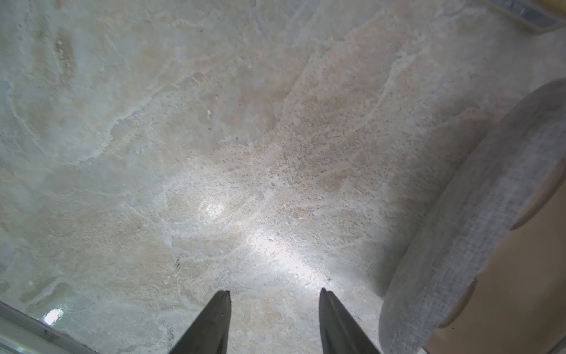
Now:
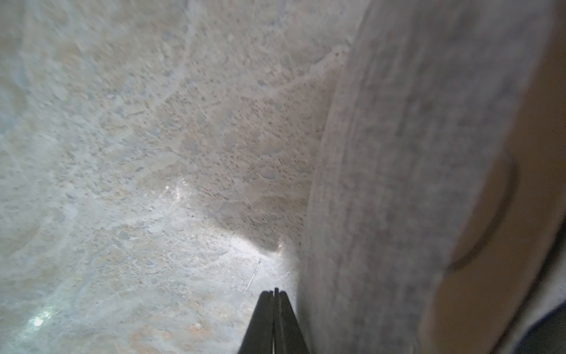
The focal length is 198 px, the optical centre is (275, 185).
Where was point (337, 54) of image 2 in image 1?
[469, 111]
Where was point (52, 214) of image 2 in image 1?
[256, 195]
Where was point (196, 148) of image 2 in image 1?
[364, 160]
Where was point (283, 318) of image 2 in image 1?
on the gripper
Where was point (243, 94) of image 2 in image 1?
[403, 130]
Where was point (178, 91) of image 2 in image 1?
[365, 125]
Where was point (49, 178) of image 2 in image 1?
[266, 171]
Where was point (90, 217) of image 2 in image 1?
[279, 200]
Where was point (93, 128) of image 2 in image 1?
[306, 143]
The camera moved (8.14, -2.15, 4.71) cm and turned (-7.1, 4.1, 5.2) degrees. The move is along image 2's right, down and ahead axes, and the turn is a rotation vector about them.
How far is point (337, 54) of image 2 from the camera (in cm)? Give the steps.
Same point in image 1: (469, 111)
Lens distortion: small, but non-square pixels can throw off triangulation
Estimated depth ~ 7.4 cm
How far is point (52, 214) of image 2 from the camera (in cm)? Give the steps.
Same point in image 1: (256, 195)
Lens distortion: small
Without the rotation = (256, 195) rotated by (7.1, -4.1, -5.2) degrees = (241, 173)
Parallax in x = 241 - 52 = 189 px
Pixels from centre = 241 - 275 = -34 px
Depth = (focal length * move right - pixels from centre * move ahead) / parallax = (198 * 8.14 - (-34) * 4.71) / 189 = (1611.72 - (-160.14)) / 189 = 1771.86 / 189 = 9.4 cm
